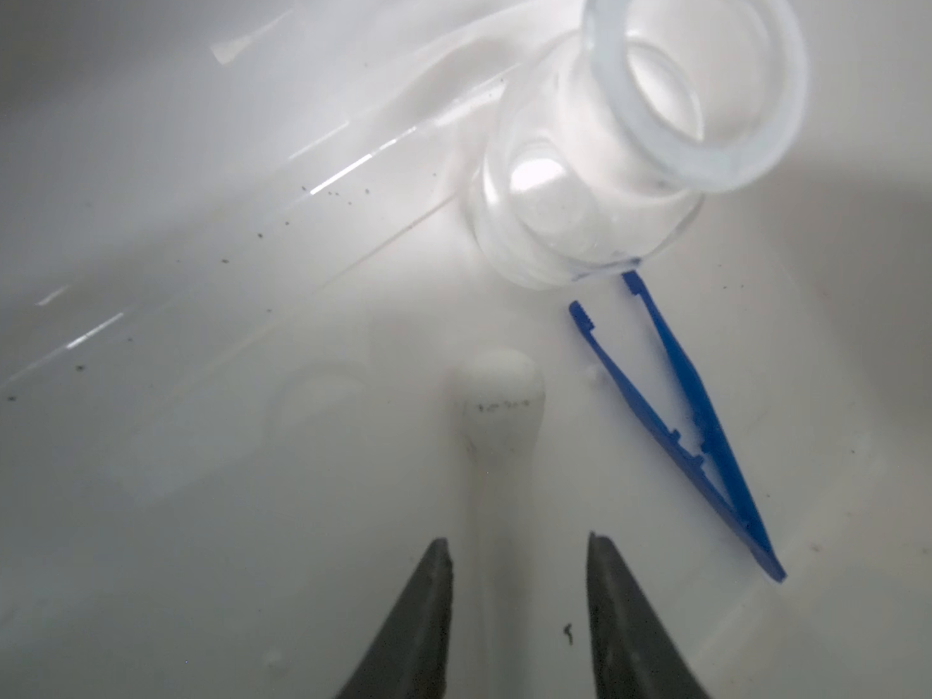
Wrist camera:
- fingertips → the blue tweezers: 8.9cm
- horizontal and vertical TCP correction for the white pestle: left 0.4cm / up 1.8cm
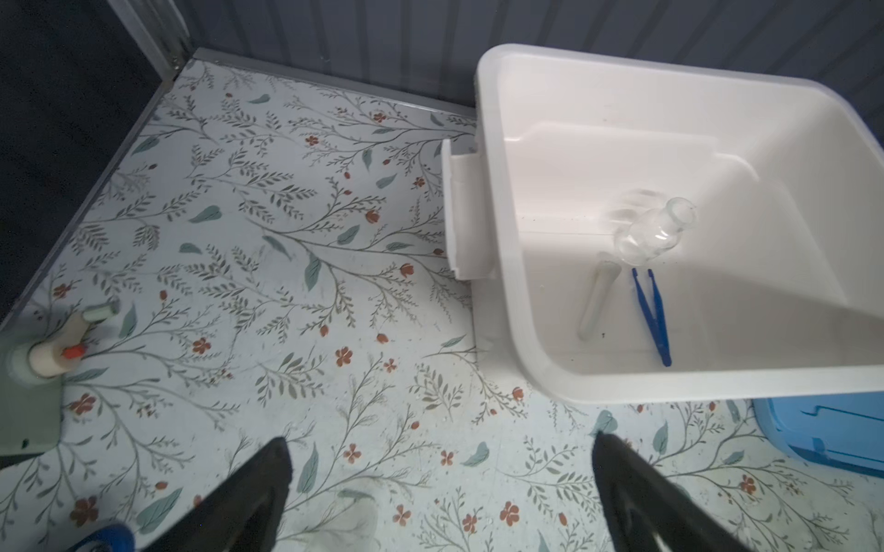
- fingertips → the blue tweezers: 34.9cm
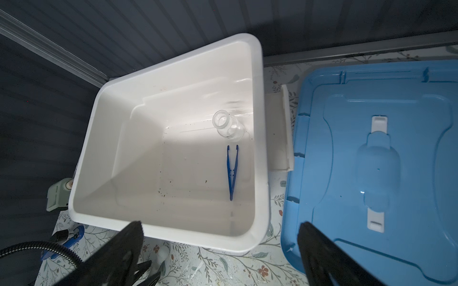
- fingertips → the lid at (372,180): 27.8cm
